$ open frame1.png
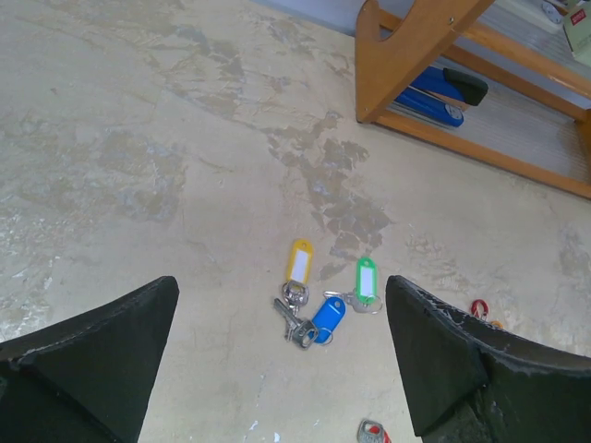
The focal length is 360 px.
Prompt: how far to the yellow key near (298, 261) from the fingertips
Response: Around 19.7 cm to the yellow key near (298, 261).

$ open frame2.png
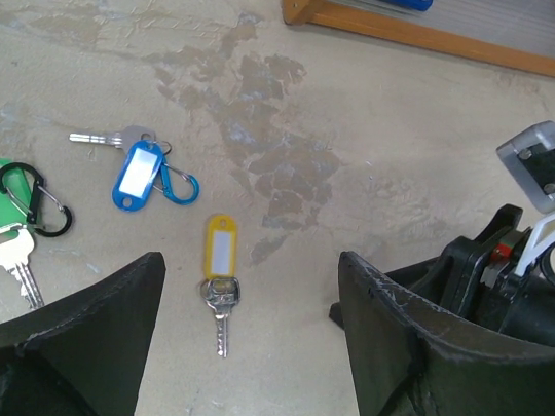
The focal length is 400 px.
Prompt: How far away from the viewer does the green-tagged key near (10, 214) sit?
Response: I'd estimate 23.0 cm.

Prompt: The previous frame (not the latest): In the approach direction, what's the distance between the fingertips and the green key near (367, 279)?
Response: Looks like 12.6 cm.

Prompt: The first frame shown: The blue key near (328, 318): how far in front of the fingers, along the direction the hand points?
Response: About 8.0 cm, forward only.

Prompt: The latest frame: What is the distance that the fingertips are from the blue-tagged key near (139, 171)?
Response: Something like 14.3 cm.

